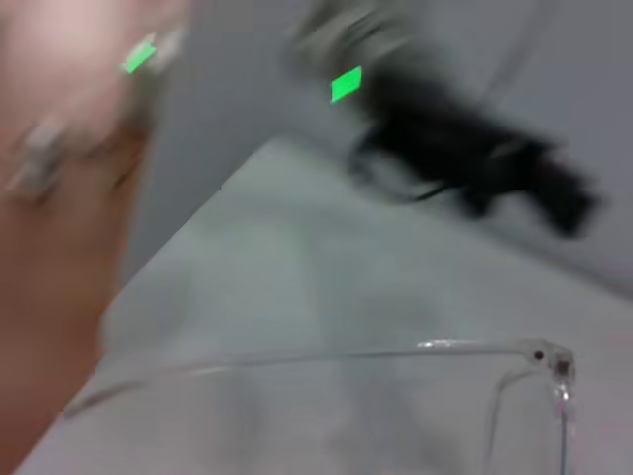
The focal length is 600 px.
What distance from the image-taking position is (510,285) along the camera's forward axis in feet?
2.27

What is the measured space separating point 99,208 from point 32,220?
21.8cm

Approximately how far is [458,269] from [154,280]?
349mm

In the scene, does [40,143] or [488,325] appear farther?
[40,143]

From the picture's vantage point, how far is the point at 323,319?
0.52 m

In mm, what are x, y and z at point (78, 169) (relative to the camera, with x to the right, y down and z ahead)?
(-776, -220, 1916)

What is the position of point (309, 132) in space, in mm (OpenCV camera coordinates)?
(-19, -141, 787)

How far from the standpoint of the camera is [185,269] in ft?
1.62

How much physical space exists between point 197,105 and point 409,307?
0.42 meters

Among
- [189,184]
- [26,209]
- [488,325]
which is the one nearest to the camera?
[488,325]

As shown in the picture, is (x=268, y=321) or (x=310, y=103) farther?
(x=310, y=103)

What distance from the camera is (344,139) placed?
0.79 m

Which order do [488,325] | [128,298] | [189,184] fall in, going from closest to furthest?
[128,298] → [488,325] → [189,184]

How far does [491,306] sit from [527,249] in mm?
181

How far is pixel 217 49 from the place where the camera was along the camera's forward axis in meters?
0.77

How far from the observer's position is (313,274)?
56.0 centimetres

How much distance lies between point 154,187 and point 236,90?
21.8cm

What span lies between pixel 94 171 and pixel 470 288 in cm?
159.7

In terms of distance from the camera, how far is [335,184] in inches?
27.81

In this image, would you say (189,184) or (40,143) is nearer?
(189,184)

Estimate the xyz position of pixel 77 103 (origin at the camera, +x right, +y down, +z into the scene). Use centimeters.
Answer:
(-87.7, -48.5, 215.9)

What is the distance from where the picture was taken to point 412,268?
63.6 cm

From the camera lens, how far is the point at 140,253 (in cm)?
95.8
